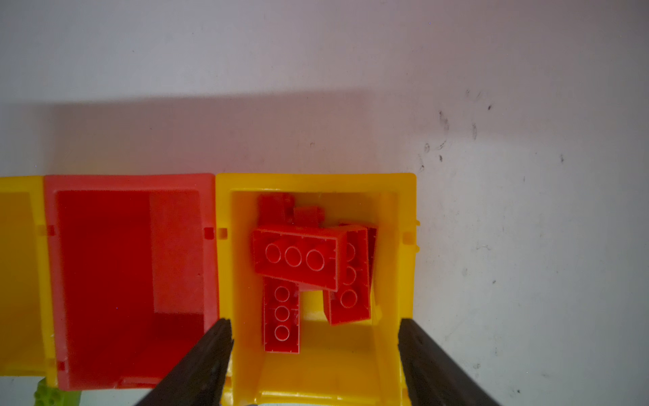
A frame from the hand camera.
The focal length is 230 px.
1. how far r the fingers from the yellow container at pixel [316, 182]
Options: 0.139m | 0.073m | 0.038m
0.073m
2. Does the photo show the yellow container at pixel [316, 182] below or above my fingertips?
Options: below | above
above
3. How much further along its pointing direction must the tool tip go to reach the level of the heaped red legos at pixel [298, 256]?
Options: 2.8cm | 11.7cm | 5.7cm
5.7cm
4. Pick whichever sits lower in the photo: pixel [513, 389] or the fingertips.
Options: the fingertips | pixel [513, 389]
pixel [513, 389]
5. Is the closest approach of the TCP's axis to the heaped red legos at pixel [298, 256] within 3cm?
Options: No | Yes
Yes
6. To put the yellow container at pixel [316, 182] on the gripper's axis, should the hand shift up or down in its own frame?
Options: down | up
up
